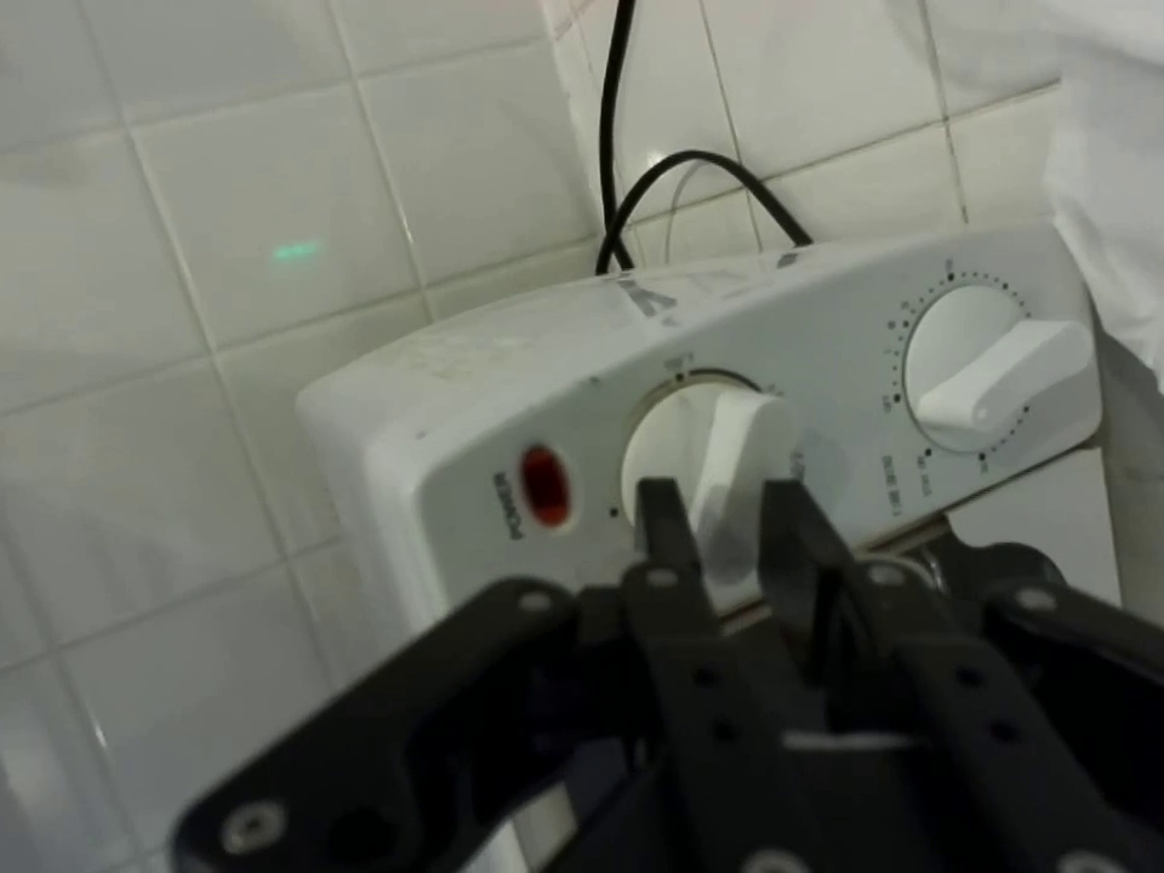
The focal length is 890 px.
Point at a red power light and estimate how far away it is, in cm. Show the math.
Position in the image: (546, 484)
Edge pixels: (537, 446), (553, 526)
Span in the image = √((553 - 537)² + (526 - 446)²) = 82 px
Real span ≈ 1.7 cm
Depth = focal length · real span / span in the image = 890 · 1.7 / 82 = 18.5 cm
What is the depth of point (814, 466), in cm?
19.8
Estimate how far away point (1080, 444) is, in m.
0.23
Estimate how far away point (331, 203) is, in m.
0.47
